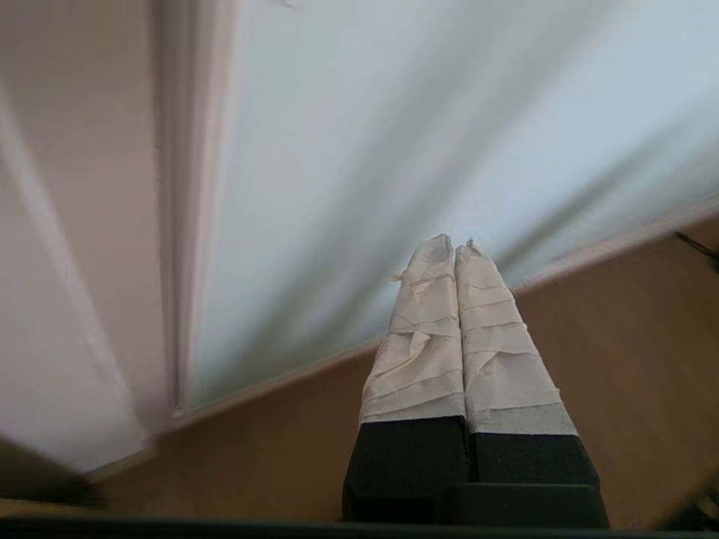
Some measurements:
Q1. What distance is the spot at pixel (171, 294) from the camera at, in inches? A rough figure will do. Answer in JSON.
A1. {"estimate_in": 12}

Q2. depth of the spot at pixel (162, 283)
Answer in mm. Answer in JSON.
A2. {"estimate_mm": 281}

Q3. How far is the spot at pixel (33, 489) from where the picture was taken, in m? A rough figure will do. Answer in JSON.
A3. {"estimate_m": 0.52}

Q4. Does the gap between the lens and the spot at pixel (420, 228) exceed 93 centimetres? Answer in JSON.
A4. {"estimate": false}

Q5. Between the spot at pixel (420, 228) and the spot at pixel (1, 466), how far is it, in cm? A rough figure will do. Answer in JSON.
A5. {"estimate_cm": 40}

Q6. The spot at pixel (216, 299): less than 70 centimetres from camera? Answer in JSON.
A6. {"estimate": true}

